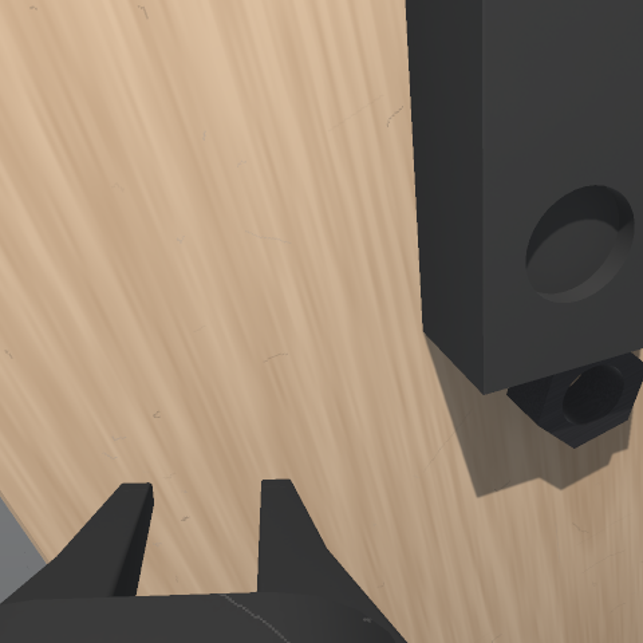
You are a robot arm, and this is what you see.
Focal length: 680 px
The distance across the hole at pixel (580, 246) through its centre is 0.03 metres.
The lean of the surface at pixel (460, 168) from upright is 0°.
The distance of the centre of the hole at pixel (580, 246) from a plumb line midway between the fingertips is 0.11 metres.
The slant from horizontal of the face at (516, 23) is 0°.
